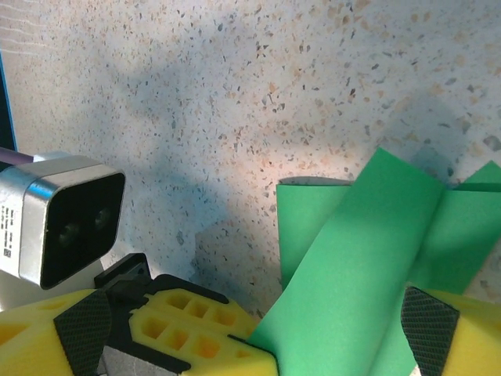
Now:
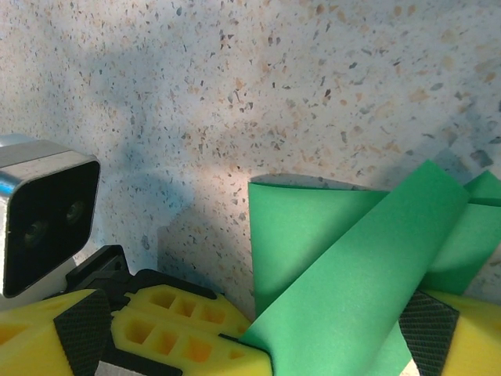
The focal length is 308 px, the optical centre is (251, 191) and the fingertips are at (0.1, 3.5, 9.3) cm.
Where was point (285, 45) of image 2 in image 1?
[314, 51]
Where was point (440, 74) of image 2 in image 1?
[453, 70]
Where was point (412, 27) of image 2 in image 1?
[427, 30]
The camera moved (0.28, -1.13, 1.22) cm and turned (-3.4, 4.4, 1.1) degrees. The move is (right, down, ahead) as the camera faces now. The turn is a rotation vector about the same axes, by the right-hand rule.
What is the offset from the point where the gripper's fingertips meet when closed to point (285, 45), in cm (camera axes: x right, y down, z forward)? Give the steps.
Match in image 1: (314, 51)
Lens distortion: small
Without the rotation = (314, 51) rotated by (3.4, -4.4, -1.1) degrees = (288, 29)
Shift in y = 29 − 45 = -16 px
Pixels from centre = 29 − 191 = -162 px
Depth = (focal length × move down − pixels from centre × move ahead) / shift = (308 × (-1.13) − (-162) × 1.22) / (-16) = (-348.04 − (-197.64)) / (-16) = -150.4 / (-16) = 9.4 cm
Right of the camera = (x − centre x) × depth / focal length = (285 − 251) × 9.4 / 308 = 1.0 cm
Down from the camera = (y − centre y) × depth / focal length = (45 − 191) × 9.4 / 308 = -4.5 cm
From the fingertips = (right, down, depth) − fingertips = (1.0, -4.5, 9.4) − (0.1, 3.5, 9.3) = (0.9, -8.0, 0.1) cm
Between the fingers? no
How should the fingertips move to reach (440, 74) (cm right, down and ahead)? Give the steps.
Match in image 1: (453, 70)
Lens distortion: small
Without the rotation = (453, 70) rotated by (3.4, -4.4, -1.1) degrees = (423, 51)
Shift in y = 51 − 74 = -23 px
Pixels from centre = 51 − 191 = -140 px
Depth = (focal length × move down − pixels from centre × move ahead) / shift = (308 × (-1.13) − (-140) × 1.22) / (-23) = (-348.04 − (-170.8)) / (-23) = -177.24 / (-23) = 7.7 cm
Right of the camera = (x − centre x) × depth / focal length = (440 − 251) × 7.7 / 308 = 4.7 cm
Down from the camera = (y − centre y) × depth / focal length = (74 − 191) × 7.7 / 308 = -2.9 cm
From the fingertips = (right, down, depth) − fingertips = (4.7, -2.9, 7.7) − (0.1, 3.5, 9.3) = (4.6, -6.4, -1.6) cm
Between the fingers? no
